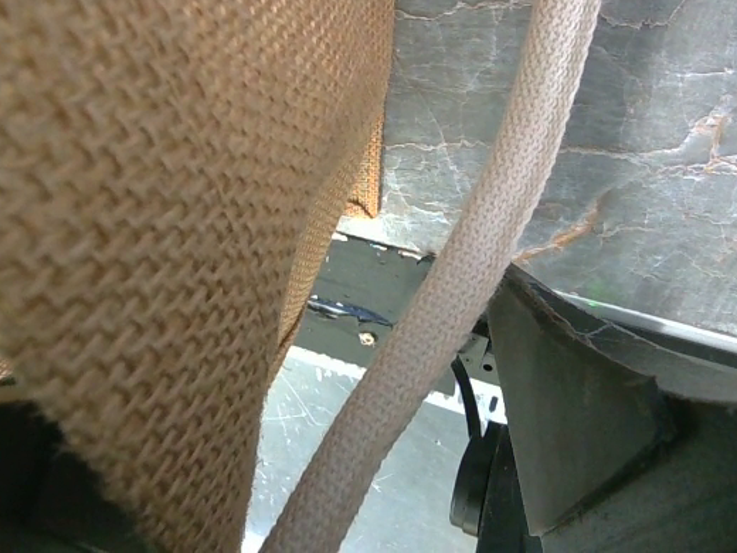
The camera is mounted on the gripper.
Operator: What distance lies between the bag fabric at (156, 60) and the tips of the gripper?
Robot: Close to 9.6 cm.
